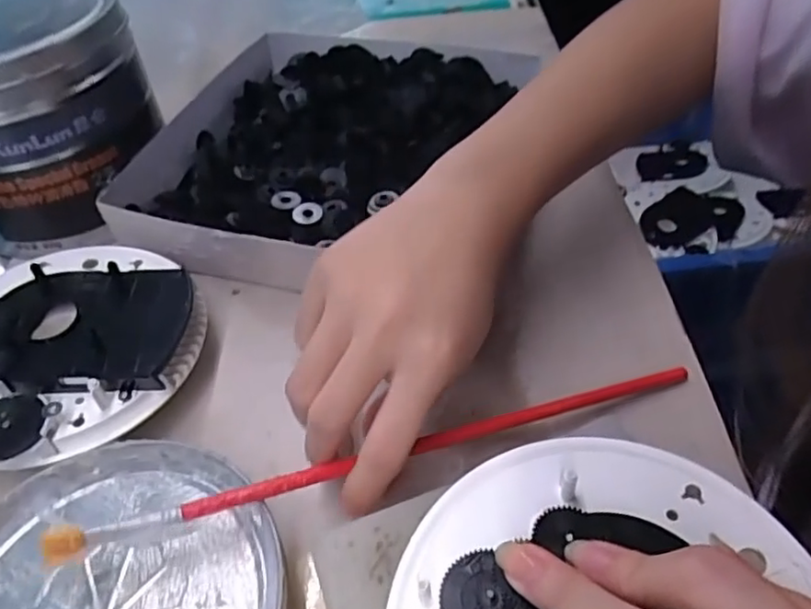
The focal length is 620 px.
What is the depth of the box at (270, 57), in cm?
38.3
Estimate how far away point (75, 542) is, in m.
0.235
